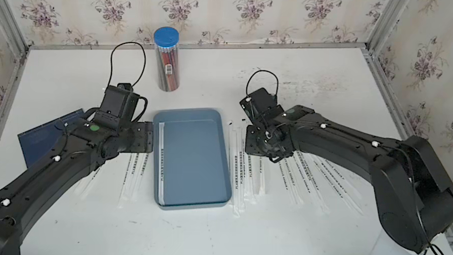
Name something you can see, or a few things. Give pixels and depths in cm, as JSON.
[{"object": "pencil tube with blue lid", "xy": [167, 39], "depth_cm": 98.3}]
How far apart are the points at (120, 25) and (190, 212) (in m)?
0.64
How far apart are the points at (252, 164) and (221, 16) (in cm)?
48.9
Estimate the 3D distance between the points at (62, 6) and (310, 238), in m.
0.94
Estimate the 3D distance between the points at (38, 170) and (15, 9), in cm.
79.8
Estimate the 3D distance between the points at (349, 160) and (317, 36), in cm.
78.3
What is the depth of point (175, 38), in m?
0.99
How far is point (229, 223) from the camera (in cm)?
87.3
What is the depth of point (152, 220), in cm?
87.2
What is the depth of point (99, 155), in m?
0.60
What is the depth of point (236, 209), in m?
0.88
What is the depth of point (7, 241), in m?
0.41
